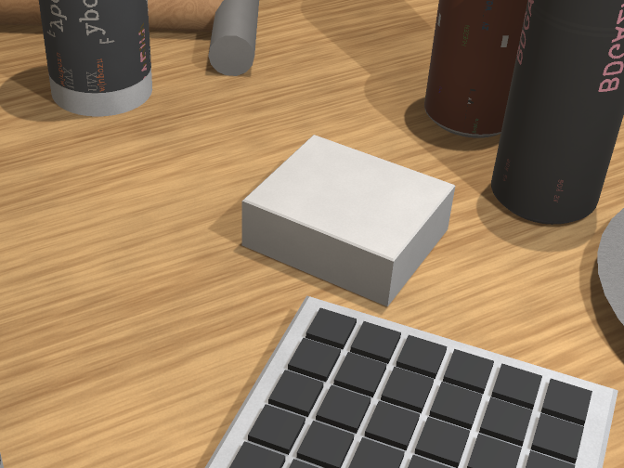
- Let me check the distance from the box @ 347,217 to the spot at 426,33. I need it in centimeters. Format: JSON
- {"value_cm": 23.8}
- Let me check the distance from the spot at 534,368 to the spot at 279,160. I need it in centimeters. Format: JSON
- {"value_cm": 18.8}
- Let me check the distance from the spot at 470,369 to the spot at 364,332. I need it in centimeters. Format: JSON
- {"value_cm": 4.4}
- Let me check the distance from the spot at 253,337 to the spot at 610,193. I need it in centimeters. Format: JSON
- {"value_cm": 21.0}
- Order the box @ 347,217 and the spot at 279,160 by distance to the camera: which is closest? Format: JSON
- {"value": "box @ 347,217"}
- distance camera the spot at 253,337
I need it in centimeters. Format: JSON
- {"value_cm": 41.7}
